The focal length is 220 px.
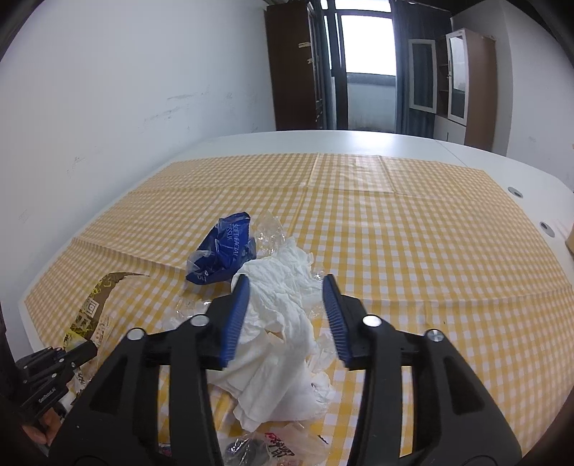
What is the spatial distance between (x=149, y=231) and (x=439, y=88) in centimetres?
316.1

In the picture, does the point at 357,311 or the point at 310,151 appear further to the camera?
the point at 310,151

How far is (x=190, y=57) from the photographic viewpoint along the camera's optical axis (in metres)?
0.843

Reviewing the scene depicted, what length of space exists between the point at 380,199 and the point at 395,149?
39.5 cm

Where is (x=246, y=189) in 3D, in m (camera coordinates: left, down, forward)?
(0.088, -0.087, 0.494)

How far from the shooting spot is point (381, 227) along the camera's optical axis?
337 millimetres

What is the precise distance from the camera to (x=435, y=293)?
0.720ft

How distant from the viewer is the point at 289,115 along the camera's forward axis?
2114 mm

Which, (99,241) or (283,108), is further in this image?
(283,108)

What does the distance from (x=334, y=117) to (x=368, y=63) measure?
107.5 cm

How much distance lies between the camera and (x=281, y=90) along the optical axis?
1.968 meters

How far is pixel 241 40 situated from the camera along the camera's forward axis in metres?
1.252

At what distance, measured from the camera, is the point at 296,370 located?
11.7 centimetres

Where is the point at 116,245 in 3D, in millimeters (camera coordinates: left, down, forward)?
(357, 37, 365)

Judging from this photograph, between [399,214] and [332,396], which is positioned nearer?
[332,396]

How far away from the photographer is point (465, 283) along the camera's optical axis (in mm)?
219

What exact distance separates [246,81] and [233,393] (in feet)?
6.174
